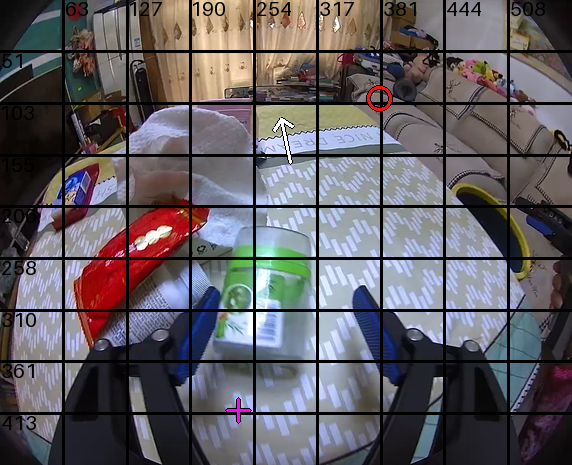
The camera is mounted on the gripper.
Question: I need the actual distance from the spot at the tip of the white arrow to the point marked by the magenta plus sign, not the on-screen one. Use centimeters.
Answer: About 35.0 cm.

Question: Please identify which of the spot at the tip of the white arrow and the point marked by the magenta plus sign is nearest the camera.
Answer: The point marked by the magenta plus sign.

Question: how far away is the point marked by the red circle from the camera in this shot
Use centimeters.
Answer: About 138.9 cm.

